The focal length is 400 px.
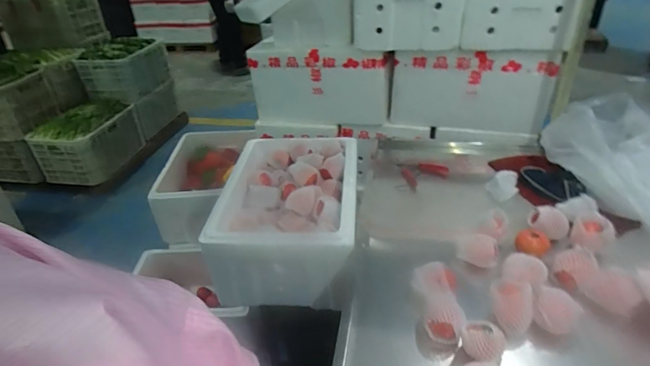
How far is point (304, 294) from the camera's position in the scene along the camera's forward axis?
0.923 meters

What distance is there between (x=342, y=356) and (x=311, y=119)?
3.327 feet

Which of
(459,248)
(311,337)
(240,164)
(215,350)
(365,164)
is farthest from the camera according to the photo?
(365,164)

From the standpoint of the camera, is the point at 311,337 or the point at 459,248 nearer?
the point at 459,248

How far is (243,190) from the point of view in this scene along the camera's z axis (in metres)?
1.132

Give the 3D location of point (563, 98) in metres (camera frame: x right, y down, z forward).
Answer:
(0.652, -0.231, 1.110)

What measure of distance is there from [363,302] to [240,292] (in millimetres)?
313

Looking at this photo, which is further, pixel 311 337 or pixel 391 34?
pixel 391 34

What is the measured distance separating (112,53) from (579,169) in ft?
7.452

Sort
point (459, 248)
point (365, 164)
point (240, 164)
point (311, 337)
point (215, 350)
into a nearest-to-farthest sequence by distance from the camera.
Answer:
point (215, 350) < point (459, 248) < point (311, 337) < point (240, 164) < point (365, 164)

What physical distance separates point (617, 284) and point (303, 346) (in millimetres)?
693

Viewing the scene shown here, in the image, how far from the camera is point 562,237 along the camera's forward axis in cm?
87.8

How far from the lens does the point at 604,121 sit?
3.775 ft

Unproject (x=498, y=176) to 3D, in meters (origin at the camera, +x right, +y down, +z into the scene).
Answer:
(0.435, -0.015, 1.016)

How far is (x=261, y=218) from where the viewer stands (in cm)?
105.4

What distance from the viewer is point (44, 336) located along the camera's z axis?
0.551ft

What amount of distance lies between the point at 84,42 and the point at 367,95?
6.125ft

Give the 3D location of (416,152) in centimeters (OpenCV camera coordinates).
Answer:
(30.1, -9.9, 132.0)

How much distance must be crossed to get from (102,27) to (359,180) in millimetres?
1999

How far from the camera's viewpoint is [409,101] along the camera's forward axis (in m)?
1.424

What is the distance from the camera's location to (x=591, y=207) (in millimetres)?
855

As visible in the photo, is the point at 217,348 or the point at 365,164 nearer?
the point at 217,348

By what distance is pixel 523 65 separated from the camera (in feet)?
4.132
